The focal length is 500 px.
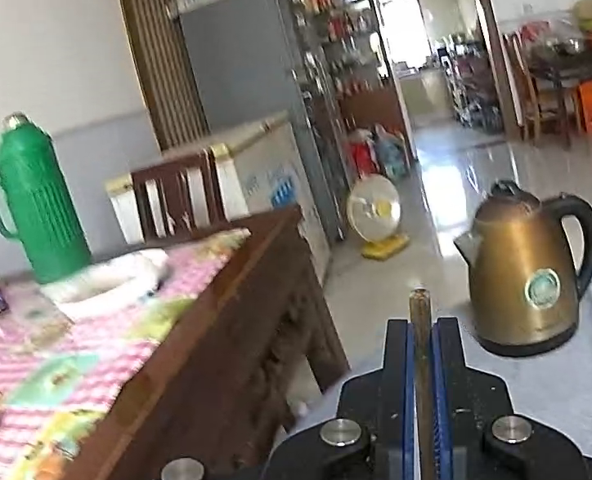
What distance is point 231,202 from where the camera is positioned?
1767 millimetres

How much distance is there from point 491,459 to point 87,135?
2170 millimetres

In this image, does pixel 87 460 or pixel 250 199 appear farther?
pixel 250 199

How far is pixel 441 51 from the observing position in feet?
14.531

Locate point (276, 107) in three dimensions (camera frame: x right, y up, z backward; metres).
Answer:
(-0.131, 0.786, -2.939)

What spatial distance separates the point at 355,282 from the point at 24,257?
1595 mm

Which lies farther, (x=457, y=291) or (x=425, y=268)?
(x=425, y=268)

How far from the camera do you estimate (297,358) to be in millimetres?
862

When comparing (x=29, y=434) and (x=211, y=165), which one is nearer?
(x=29, y=434)

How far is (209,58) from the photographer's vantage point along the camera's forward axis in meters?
2.915

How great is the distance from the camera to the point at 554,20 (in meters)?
3.810

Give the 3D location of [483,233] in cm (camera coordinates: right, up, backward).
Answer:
(24.1, 0.7, -61.5)

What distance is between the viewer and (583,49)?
331.3 cm

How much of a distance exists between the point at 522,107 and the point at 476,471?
4724 millimetres

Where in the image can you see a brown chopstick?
(428, 461)

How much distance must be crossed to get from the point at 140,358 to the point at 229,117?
2.643m

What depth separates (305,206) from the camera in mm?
2680

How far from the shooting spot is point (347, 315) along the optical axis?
87.89 inches
